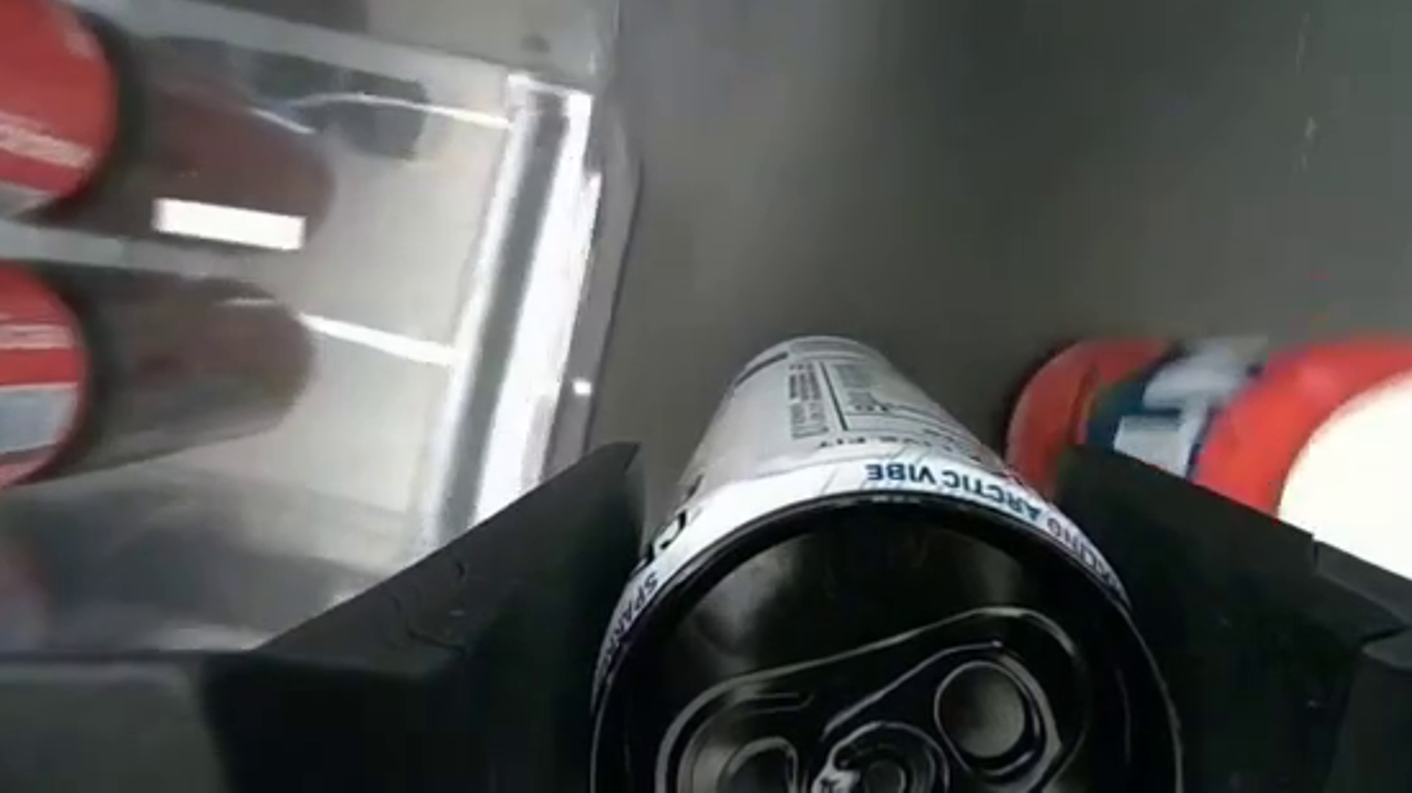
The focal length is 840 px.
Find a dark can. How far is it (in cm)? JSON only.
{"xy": [121, 365], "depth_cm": 23.4}
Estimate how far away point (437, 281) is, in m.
0.237
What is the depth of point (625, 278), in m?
0.240
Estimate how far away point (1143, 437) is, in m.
0.156
